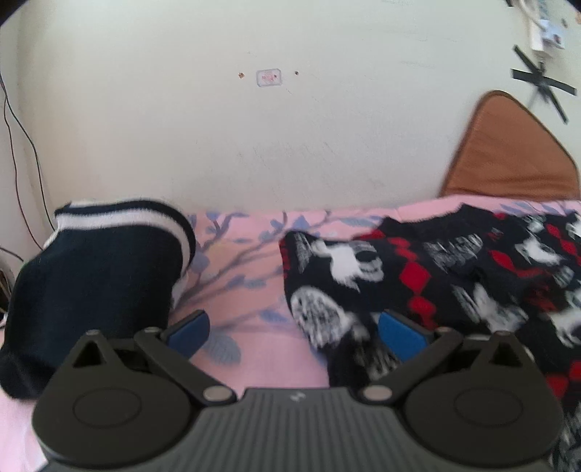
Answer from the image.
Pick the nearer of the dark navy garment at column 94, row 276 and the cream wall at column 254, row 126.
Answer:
The dark navy garment, it seems.
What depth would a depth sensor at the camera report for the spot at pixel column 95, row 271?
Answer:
Approximately 0.154 metres.
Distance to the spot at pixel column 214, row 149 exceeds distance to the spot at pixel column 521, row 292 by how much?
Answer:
Approximately 0.215 metres.
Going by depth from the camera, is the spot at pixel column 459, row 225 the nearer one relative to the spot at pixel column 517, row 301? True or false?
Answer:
false
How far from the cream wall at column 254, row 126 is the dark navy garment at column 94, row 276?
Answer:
That's roughly 0.289 metres.
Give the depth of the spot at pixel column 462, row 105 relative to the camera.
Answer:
It's 0.313 metres away.
